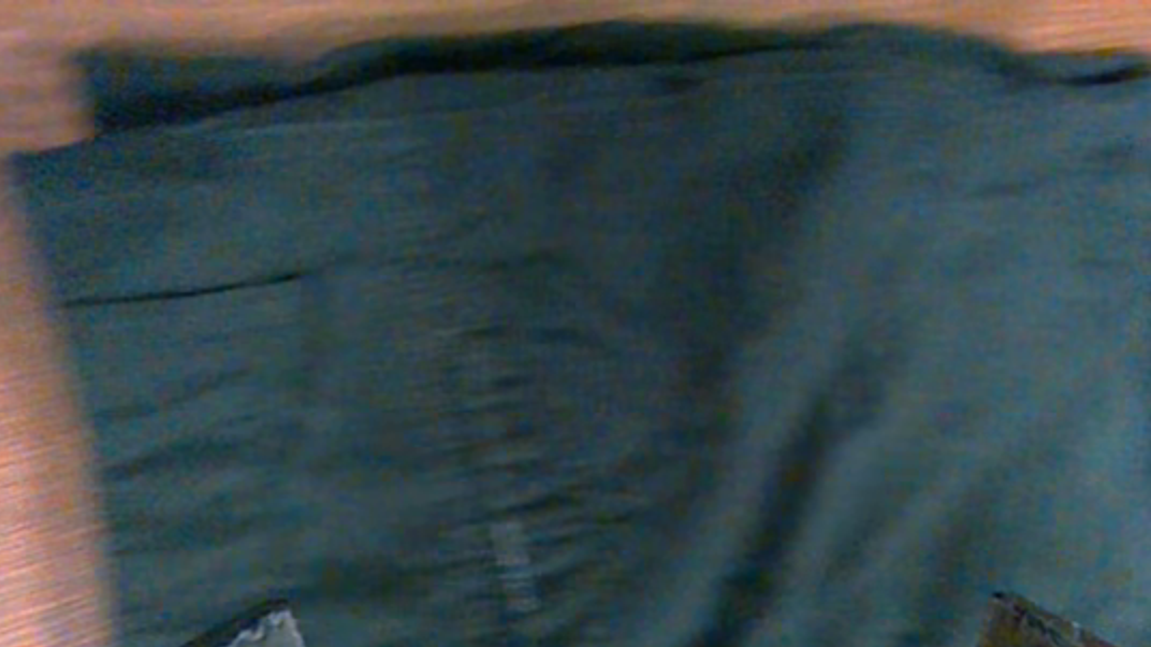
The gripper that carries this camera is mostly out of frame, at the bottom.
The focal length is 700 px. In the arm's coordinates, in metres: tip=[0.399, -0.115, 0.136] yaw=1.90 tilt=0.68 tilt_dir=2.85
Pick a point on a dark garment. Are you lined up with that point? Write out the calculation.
Dark garment: pixel (647, 351)
Where the gripper would land, going straight down: (452, 521)
Offset right in the picture ≈ 0.069 m
Offset up in the picture ≈ 0.061 m
Picture right, in the arm's axes = (cos(yaw), sin(yaw)) = (cos(1.90), sin(1.90)) = (-0.323, 0.946)
Picture up, in the arm's axes = (-sin(yaw), cos(yaw)) = (-0.946, -0.323)
Move = offset right · picture right + offset up · picture up = 0.069 · (-0.323, 0.946) + 0.061 · (-0.946, -0.323) = (-0.080, 0.046) m
Target = tip + move = (0.399, -0.115) + (-0.080, 0.046) = (0.319, -0.069) m
Distance to move = √((-0.080)² + 0.046²) = 0.092 m
Lined up (within 0.02 m)? 0.092 ≥ 0.02, so no
